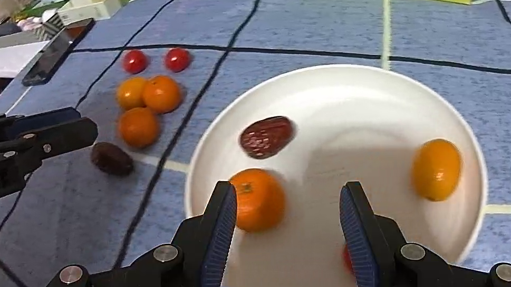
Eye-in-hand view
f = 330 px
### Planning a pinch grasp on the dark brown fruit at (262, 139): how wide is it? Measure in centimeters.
It's about 2.7 cm across.

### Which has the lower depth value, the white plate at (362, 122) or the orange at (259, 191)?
The orange, it seems.

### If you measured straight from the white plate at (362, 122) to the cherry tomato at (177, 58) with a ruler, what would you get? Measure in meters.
Looks like 0.204 m.

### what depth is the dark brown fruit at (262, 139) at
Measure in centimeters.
It's 22.5 cm away.

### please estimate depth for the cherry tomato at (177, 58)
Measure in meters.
Roughly 0.331 m.

